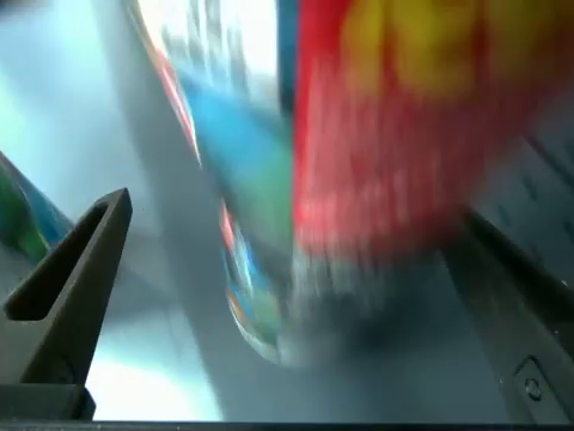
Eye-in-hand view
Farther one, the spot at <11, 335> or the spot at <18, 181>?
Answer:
the spot at <18, 181>
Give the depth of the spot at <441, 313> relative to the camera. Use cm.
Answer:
20.2 cm
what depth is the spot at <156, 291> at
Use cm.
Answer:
20.0 cm
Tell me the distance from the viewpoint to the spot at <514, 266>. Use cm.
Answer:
9.4 cm
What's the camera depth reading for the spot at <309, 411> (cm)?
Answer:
17.7 cm
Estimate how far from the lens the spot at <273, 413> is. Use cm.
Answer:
17.6 cm
